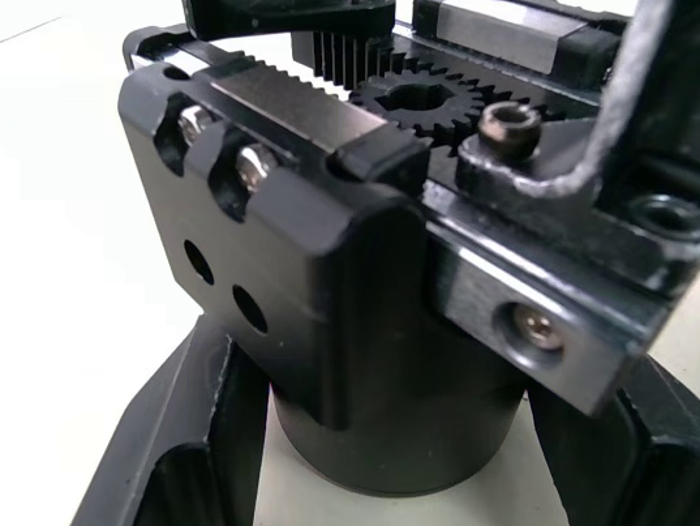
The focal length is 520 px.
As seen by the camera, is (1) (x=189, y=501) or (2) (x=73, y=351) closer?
(1) (x=189, y=501)

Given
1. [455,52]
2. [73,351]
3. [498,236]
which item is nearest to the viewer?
[498,236]

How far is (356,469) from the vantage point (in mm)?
79

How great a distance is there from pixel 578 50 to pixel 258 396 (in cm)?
6.3

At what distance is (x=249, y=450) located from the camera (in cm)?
7.1

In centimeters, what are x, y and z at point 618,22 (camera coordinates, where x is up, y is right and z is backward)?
(3.1, 3.5, -6.6)

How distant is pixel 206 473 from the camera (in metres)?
0.059

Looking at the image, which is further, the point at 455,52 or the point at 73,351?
the point at 73,351

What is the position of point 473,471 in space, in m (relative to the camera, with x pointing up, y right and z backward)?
(-0.037, 0.022, -0.089)

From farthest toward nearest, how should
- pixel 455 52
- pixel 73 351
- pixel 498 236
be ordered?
pixel 73 351 > pixel 455 52 > pixel 498 236

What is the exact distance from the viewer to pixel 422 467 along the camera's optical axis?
0.077m

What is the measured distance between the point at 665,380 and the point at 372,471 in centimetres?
4.3

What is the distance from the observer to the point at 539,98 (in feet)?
0.207

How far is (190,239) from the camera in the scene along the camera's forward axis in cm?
6.2

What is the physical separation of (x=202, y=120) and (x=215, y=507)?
0.150 feet

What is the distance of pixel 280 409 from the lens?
3.29 inches

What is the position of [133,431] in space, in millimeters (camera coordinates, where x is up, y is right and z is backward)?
(-20, -25, -59)

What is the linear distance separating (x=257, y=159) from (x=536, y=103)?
35mm

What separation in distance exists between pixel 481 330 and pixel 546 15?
45 millimetres

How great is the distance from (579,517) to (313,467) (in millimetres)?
43

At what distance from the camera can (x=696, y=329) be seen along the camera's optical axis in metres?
0.108

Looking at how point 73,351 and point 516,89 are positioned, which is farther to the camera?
point 73,351

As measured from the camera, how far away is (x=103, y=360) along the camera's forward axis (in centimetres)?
10.3
